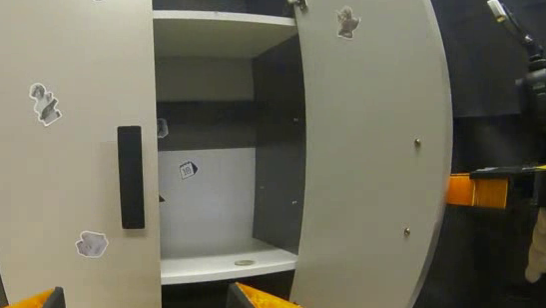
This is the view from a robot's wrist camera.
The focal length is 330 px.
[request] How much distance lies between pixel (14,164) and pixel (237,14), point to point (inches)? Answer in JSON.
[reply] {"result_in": 15.8}
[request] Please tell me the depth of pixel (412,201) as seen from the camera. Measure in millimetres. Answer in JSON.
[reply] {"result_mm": 296}
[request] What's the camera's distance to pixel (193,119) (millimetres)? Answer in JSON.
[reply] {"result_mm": 694}
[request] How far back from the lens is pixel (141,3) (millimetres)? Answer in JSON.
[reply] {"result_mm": 361}
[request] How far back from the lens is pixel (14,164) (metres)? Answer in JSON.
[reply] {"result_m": 0.306}
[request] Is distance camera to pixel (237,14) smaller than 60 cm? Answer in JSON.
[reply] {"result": true}
